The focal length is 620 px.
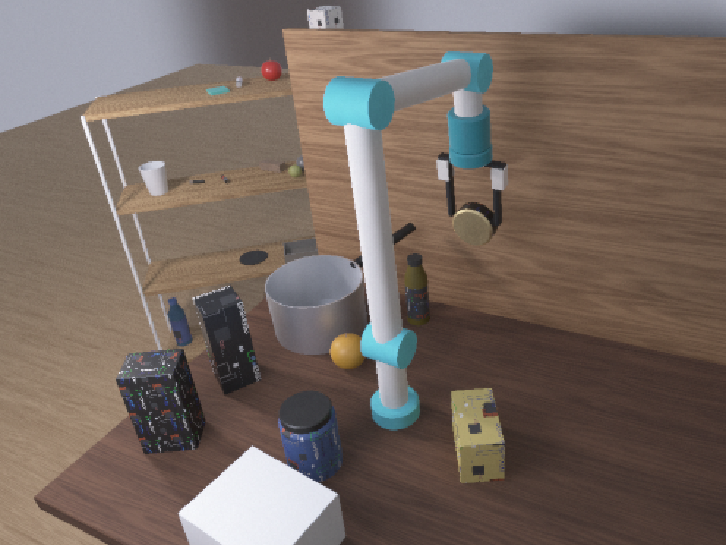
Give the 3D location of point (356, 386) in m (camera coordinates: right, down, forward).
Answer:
(-0.011, 0.209, 1.168)

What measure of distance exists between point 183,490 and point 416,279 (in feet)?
1.835

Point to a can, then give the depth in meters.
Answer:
[474,223], 1.183 meters

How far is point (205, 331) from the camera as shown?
1128 millimetres

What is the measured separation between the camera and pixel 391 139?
135.2cm

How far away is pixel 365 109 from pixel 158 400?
22.79 inches

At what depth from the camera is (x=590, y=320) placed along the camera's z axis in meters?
1.328

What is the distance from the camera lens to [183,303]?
2.711 m

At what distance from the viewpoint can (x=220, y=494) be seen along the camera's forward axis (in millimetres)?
879

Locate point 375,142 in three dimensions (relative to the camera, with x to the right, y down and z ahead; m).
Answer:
(0.017, -0.170, 0.812)

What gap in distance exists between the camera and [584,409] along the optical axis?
1052mm

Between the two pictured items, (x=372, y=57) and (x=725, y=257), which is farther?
(x=372, y=57)

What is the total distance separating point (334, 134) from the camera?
1421 mm

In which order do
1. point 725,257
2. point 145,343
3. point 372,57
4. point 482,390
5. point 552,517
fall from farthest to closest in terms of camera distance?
point 145,343 → point 372,57 → point 725,257 → point 482,390 → point 552,517

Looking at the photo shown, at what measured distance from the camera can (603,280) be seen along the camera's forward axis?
126.4 centimetres

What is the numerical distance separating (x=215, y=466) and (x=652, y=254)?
2.901 ft

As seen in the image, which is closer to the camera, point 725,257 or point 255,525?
point 255,525

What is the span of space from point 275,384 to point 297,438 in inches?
10.76

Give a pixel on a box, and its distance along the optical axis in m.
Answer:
(264, 526), 0.826 m
